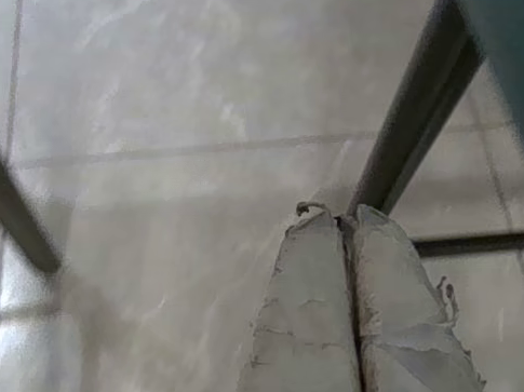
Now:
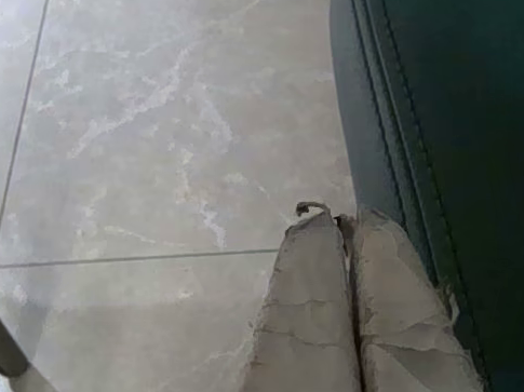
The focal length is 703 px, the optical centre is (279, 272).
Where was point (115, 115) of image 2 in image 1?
[117, 4]
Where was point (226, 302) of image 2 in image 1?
[252, 196]
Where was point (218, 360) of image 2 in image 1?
[250, 252]
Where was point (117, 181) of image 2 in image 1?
[128, 75]
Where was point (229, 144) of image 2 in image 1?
[240, 34]
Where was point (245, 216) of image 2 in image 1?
[263, 109]
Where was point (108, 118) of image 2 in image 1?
[111, 8]
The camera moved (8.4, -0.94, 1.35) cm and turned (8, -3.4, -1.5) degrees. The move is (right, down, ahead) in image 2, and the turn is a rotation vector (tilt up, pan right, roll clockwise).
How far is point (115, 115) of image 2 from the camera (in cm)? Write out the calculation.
In image 1: (117, 4)
Lens distortion: small
Without the rotation = (117, 4) rotated by (-8, 3.4, 1.5) degrees = (172, 110)
Parallax in x = 172 - 115 = 57 px
Pixels from centre = 172 - 279 = -107 px
Depth = (focal length * move right - pixels from centre * move ahead) / parallax = (703 * 8.4 - (-107) * 1.35) / 57 = (5905.2 - (-144.45)) / 57 = 6049.65 / 57 = 106.1 cm
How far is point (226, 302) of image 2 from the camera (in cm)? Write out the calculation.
In image 1: (252, 196)
Lens distortion: small
Without the rotation = (252, 196) rotated by (-8, 3.4, 1.5) degrees = (295, 294)
Parallax in x = 295 - 226 = 69 px
Pixels from centre = 295 - 279 = 16 px
Depth = (focal length * move right - pixels from centre * move ahead) / parallax = (703 * 8.4 - 16 * 1.35) / 69 = (5905.2 - 21.6) / 69 = 5883.6 / 69 = 85.3 cm
